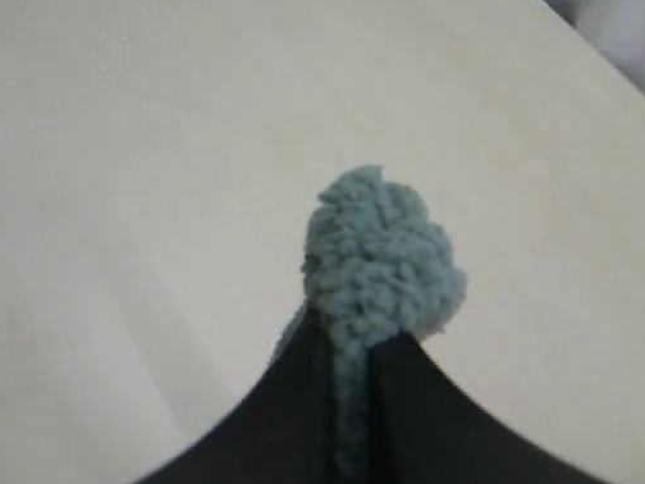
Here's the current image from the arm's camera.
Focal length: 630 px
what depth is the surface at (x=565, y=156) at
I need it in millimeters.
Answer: 519 mm.
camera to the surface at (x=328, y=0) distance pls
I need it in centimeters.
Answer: 56.0 cm.
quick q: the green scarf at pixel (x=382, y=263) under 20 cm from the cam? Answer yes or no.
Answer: Yes.
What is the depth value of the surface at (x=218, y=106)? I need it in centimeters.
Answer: 48.3 cm.
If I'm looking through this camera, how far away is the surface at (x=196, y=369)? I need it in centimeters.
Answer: 38.8 cm.
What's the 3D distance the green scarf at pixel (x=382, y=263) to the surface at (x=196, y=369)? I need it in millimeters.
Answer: 292 mm.
